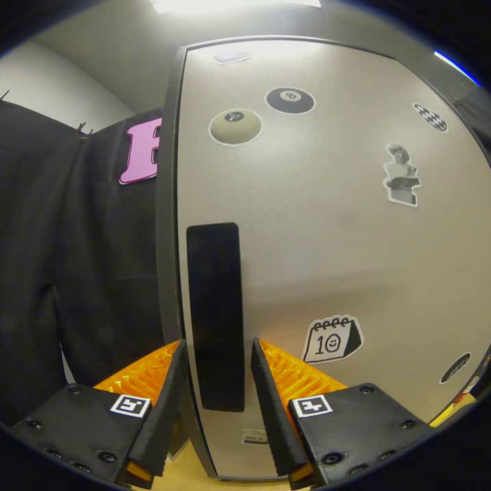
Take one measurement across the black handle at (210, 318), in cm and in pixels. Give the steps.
Real span: about 3.8 cm
Endpoints: (191, 319), (243, 317)
Span in the image = sqrt((243 - 191)^2 + (319 - 317)^2) = 52 px
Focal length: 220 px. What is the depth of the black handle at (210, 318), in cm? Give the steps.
Distance from the camera = focal length * real span / span in the image = 220 * 3.8 / 52 = 16.1 cm
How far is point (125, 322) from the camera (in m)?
0.70
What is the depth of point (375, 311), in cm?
13.4
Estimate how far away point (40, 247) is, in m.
0.64
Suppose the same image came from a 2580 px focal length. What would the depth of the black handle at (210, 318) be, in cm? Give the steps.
Distance from the camera = focal length * real span / span in the image = 2580 * 3.8 / 52 = 188.5 cm
